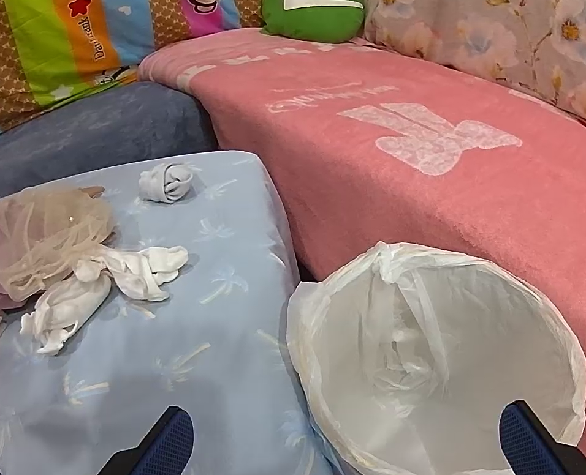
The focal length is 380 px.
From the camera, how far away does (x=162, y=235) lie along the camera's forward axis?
1.341ft

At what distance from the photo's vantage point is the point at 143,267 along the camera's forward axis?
0.338 metres

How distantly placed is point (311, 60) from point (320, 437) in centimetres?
88.3

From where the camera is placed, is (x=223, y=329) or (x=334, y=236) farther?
(x=334, y=236)

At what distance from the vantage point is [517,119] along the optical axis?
2.097ft

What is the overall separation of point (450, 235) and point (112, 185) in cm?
45.2

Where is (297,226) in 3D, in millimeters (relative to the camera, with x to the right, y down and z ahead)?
(7, -17, 610)

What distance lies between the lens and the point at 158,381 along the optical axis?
0.264 m

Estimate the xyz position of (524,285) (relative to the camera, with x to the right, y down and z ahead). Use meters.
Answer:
(0.225, 0.040, 0.321)

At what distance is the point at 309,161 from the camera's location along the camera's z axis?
1.767 feet

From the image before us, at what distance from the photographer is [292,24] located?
1.153 m

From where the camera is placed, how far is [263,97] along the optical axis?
64.6cm

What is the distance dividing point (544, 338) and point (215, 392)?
300mm

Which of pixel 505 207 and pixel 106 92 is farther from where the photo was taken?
pixel 106 92

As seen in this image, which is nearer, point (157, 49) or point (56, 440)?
point (56, 440)

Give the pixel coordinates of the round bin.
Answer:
[439, 373]

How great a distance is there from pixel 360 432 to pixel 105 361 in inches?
11.97

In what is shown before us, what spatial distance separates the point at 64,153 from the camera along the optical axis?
0.686 meters
